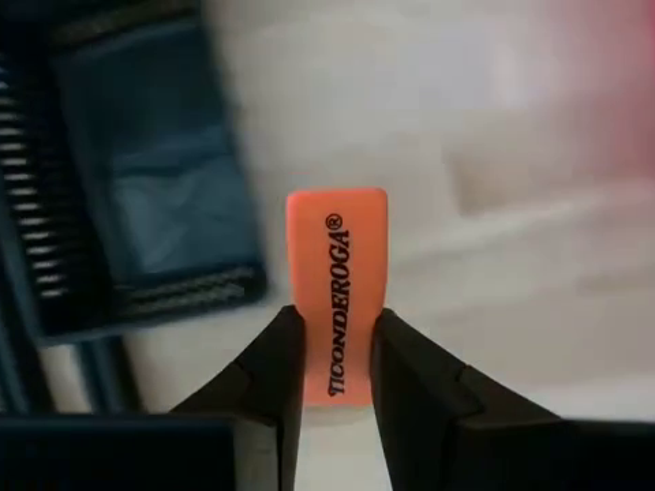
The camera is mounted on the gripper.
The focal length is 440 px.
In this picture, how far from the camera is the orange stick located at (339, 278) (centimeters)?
9.4 centimeters
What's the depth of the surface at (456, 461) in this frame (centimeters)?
6.4 centimeters
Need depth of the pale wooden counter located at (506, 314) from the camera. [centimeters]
22.6 centimeters
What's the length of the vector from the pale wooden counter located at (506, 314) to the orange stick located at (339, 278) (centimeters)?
16.0 centimeters
